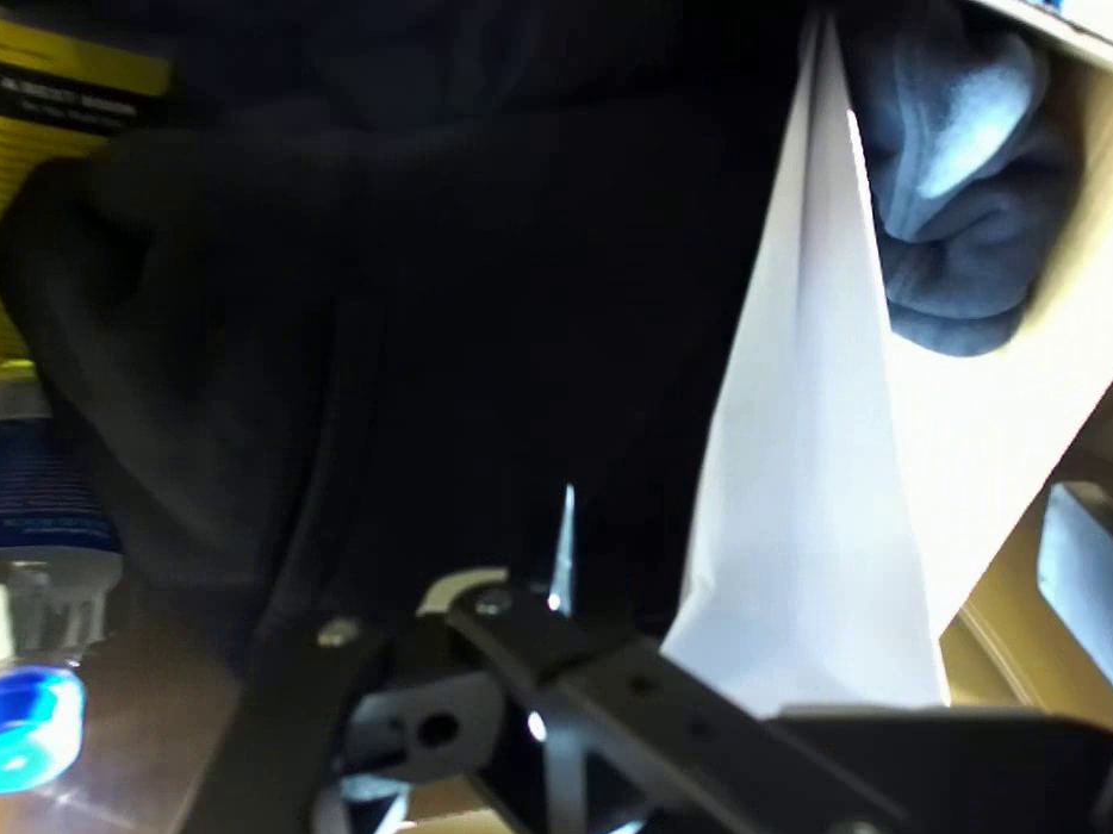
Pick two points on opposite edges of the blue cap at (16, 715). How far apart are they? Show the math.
Actual size ≈ 3.8 cm
Edges: (16, 666), (16, 792)
Size in pixels = 792 - 666 = 126 px
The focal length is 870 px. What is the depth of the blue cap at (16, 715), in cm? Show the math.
Depth = focal length × actual size / size in pixels = 870 × 3.8 / 126 = 26.2 cm
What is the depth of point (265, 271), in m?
0.24
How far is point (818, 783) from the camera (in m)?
0.07
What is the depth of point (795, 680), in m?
0.18
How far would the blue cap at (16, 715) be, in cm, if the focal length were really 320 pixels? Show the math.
Depth = focal length × actual size / size in pixels = 320 × 3.8 / 126 = 9.7 cm
